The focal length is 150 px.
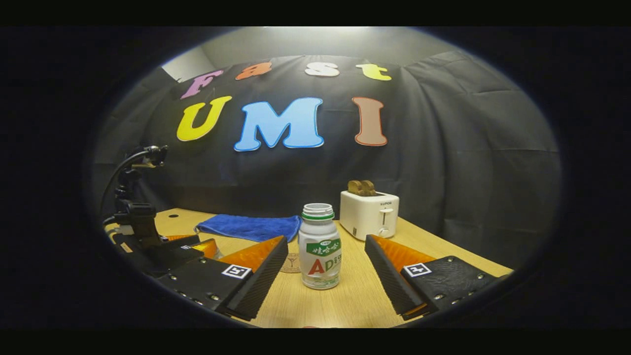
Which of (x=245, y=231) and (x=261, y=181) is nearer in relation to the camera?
(x=245, y=231)

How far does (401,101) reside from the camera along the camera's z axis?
1.624ft

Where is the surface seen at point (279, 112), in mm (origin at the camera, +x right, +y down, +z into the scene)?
(-145, -351, 507)

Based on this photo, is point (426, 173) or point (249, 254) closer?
point (249, 254)

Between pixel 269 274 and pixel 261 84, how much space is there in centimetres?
78.6

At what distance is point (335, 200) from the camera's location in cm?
57.2

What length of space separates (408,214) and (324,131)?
1.783ft

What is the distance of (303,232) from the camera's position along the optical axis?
0.186 metres

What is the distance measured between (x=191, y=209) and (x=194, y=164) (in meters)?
0.282

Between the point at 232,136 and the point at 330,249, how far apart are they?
60.7cm

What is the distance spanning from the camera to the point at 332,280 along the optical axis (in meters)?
0.195

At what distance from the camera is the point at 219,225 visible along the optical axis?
40.4 cm

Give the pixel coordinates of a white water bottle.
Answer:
[320,251]

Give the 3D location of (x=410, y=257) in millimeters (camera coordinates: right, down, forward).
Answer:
(74, 60, 84)

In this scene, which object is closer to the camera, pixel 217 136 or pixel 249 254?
pixel 249 254

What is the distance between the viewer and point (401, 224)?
49.0cm

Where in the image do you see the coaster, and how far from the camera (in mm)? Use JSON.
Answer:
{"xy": [291, 264], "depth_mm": 278}

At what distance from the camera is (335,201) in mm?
573

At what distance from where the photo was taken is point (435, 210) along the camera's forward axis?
545 mm
